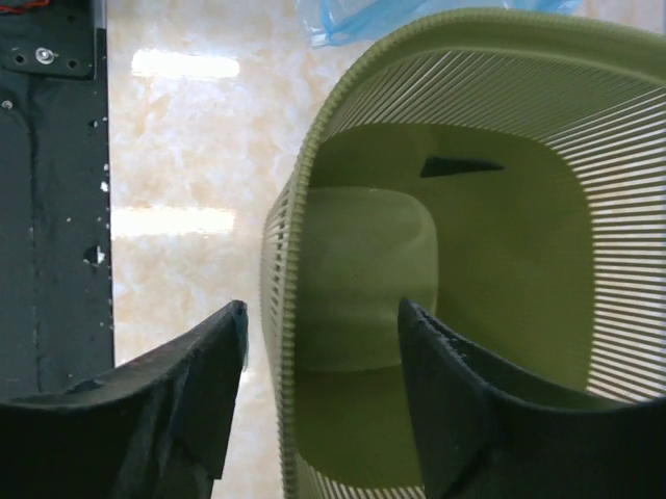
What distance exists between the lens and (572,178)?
28.0 cm

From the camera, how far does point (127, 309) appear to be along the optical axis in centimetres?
38.5

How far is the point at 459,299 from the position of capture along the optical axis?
0.432m

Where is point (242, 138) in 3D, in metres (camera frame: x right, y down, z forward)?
(-0.091, -0.115, 0.411)

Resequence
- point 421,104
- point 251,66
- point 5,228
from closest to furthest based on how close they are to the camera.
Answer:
1. point 421,104
2. point 5,228
3. point 251,66

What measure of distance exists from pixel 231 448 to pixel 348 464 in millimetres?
199

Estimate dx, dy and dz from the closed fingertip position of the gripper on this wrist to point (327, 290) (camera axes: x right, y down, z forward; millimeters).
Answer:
(-2, 20, 288)

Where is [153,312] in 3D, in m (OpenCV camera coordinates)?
(-0.173, 0.057, 0.392)

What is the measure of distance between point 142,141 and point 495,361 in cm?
38.9

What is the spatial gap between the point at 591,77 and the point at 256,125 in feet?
0.989

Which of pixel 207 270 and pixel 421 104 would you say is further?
pixel 207 270

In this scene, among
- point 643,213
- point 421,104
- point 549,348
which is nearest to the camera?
point 421,104

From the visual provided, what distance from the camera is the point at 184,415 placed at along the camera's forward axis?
0.080 meters

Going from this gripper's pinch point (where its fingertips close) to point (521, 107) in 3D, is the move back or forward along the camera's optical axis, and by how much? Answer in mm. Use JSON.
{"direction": "forward", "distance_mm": 82}

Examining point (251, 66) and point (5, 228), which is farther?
point (251, 66)

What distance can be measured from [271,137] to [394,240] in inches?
6.80

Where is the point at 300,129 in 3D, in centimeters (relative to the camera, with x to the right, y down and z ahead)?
(-3.4, -12.9, 42.7)

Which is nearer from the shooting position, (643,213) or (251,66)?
(643,213)

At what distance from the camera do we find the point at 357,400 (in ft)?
1.191

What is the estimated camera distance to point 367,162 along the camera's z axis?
344mm

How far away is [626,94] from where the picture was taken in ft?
0.684

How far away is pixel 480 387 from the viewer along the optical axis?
0.073 m

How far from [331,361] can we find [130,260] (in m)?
0.225

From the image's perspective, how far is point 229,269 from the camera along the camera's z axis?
0.410 meters

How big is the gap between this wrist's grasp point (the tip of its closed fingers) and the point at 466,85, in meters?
0.137

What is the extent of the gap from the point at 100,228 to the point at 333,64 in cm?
28.7

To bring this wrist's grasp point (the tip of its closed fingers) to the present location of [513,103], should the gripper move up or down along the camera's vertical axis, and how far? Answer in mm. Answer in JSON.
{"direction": "up", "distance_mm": 103}
